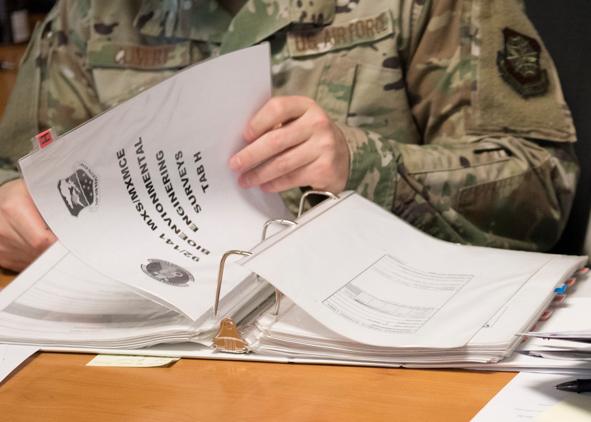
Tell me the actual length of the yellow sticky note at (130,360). Somewhere around 68 mm.
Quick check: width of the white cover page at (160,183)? 221 mm, roughly.
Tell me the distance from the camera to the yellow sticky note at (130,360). It's roughly 587 mm from the lens.
